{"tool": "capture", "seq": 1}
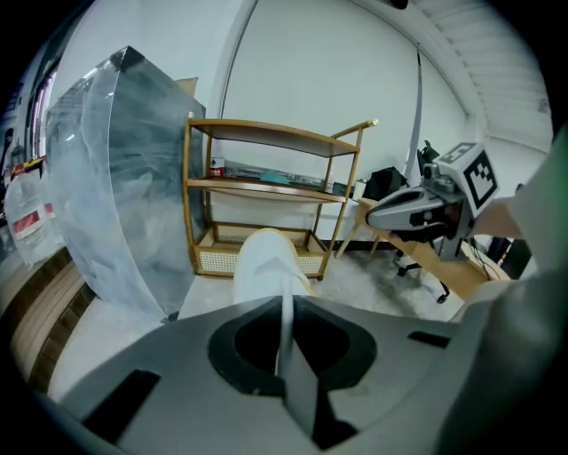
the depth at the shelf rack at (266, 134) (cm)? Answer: 45.7 cm
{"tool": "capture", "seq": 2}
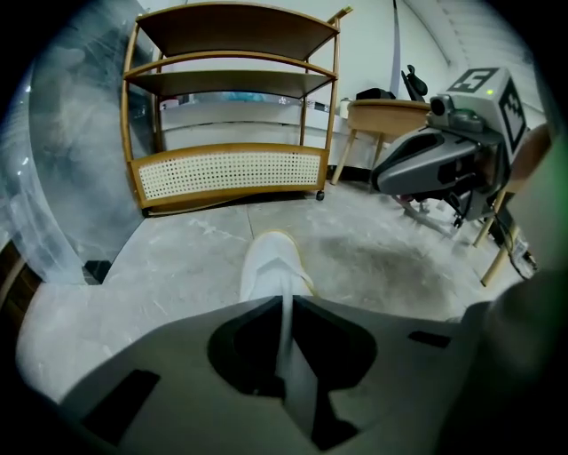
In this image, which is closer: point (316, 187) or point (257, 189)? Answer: point (257, 189)
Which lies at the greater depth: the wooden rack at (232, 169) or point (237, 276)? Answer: the wooden rack at (232, 169)
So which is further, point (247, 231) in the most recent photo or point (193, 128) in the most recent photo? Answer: point (193, 128) in the most recent photo
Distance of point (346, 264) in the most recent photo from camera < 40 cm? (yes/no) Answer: yes
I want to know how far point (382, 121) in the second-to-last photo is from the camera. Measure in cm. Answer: 81.3 cm
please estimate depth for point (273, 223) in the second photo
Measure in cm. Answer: 36.7 cm
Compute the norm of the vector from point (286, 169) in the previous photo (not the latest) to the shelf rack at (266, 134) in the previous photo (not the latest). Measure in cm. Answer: 42.0 cm
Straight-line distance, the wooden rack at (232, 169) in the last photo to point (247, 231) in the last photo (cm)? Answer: 19.0 cm
